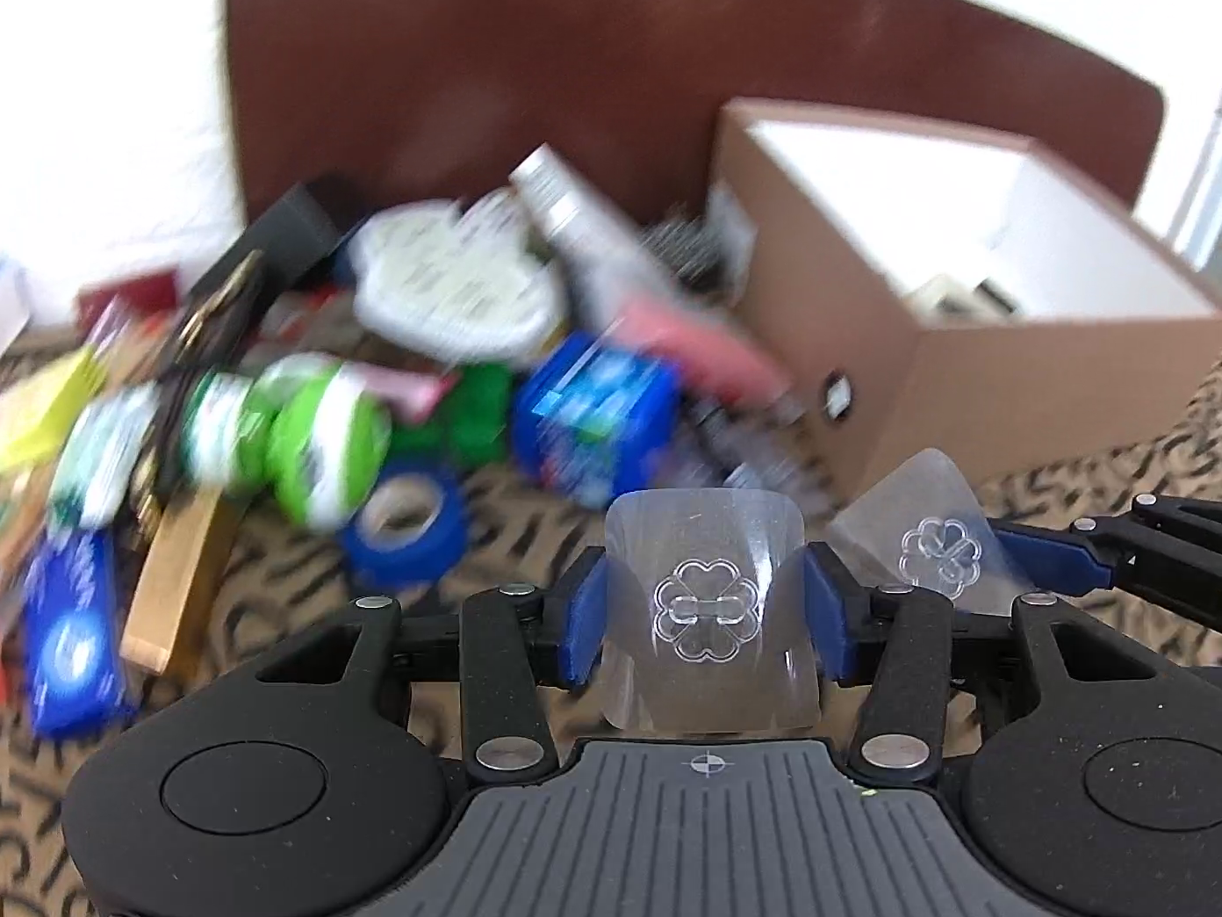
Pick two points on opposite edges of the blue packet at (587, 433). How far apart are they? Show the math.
True size ≈ 7.3 cm
Opposite edges: (565, 497), (618, 348)
Apparent size = √((618 - 565)² + (497 - 348)²) = 158 px
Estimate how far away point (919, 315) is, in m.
0.25
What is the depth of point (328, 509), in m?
0.22
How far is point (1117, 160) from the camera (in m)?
0.57
